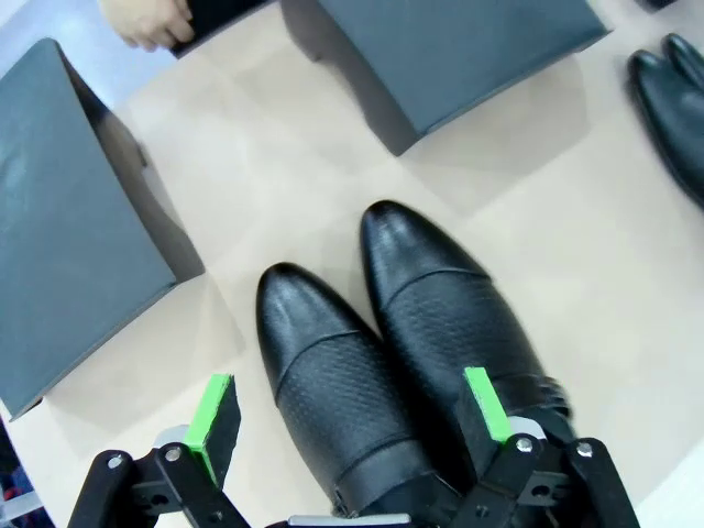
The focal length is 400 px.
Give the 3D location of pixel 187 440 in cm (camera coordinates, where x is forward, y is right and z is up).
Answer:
(10.0, -4.7, -4.9)

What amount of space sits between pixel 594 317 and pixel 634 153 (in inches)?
6.20

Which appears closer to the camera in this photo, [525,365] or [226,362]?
[525,365]

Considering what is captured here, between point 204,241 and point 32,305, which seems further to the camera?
point 204,241

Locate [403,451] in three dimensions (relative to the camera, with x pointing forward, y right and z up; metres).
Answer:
(0.185, 0.026, -0.091)

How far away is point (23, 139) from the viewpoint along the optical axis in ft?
0.70

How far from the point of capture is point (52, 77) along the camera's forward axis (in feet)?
0.71

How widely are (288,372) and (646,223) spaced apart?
1.026 ft

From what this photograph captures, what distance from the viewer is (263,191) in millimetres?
303

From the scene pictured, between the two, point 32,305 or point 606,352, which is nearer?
point 32,305

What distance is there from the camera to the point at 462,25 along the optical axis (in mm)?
232

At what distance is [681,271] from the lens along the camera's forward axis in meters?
0.27

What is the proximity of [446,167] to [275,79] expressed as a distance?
0.17 meters

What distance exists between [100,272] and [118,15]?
0.26 meters

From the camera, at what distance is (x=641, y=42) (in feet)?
0.99

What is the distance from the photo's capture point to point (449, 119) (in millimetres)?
239

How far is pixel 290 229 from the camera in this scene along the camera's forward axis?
0.971 ft

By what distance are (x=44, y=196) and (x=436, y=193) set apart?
0.29 meters

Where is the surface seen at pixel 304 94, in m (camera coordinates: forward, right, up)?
(0.315, -0.040, 0.149)

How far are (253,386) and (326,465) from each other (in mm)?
96

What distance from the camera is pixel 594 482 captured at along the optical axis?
0.08 metres
